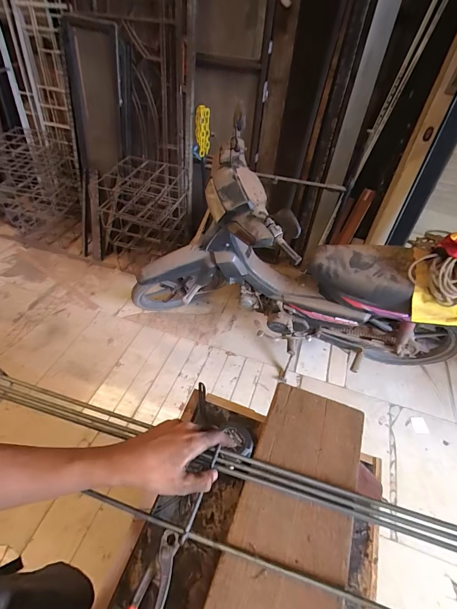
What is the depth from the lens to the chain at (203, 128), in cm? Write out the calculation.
Edge pixels: (202, 104), (202, 158)
Physical size across the view: about 27.7 cm
Apparent size = 158 - 104 = 54 px
Focal length: about 320 px
Depth = focal length * physical size / apparent size = 320 * 27.7 / 54 = 164.1 cm
